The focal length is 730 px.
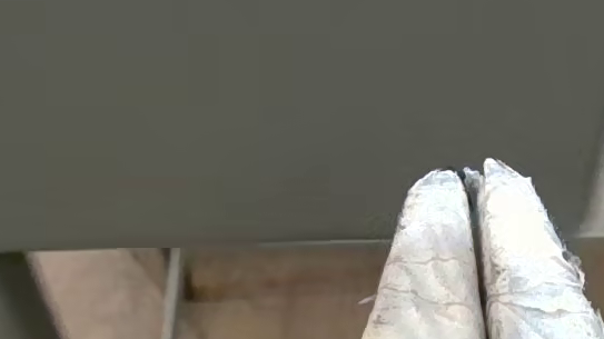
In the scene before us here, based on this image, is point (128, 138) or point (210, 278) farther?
point (210, 278)

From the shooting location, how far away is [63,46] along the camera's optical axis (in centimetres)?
31.1

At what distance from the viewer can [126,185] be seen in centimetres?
35.9

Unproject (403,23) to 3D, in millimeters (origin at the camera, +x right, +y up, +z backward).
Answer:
(41, 58, -293)

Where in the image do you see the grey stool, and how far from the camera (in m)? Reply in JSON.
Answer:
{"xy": [190, 32], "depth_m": 0.303}

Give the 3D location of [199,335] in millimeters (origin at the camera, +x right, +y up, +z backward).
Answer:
(-140, -232, -1017)

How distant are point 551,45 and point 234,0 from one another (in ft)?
0.427

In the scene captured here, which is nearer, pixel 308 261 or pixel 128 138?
pixel 128 138

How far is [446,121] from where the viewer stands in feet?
1.067

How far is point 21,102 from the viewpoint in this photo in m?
0.330

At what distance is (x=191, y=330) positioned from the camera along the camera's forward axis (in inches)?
40.31

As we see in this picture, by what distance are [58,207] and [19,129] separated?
4.8cm

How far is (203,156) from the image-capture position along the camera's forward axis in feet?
1.132

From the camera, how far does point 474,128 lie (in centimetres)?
32.6

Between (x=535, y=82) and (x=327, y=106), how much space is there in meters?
0.092

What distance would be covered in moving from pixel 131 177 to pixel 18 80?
0.212 ft

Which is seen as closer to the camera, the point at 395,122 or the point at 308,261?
the point at 395,122

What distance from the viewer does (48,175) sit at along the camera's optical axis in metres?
0.357
